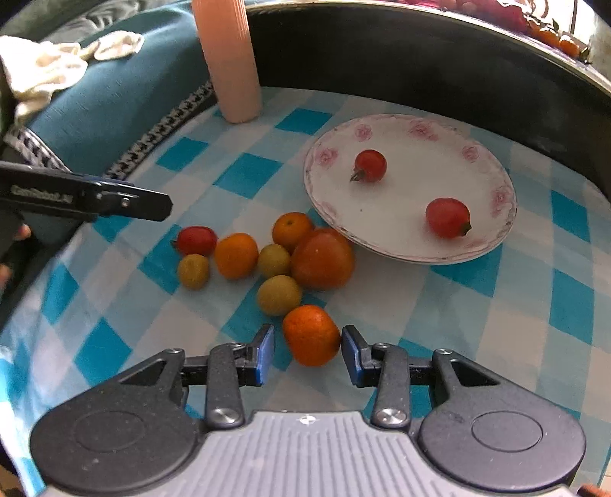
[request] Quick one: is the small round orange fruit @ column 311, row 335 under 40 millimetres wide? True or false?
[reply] True
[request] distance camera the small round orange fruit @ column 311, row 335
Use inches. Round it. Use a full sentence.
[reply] Seen from the camera, the small round orange fruit @ column 311, row 335 lies at a depth of 5 inches.
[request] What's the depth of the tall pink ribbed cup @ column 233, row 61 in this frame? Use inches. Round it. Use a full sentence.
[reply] Measured from the camera, the tall pink ribbed cup @ column 233, row 61 is 10 inches away.
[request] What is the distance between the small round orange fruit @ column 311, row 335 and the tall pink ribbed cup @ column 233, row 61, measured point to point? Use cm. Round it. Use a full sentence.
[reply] Between the small round orange fruit @ column 311, row 335 and the tall pink ribbed cup @ column 233, row 61, the distance is 31 centimetres.
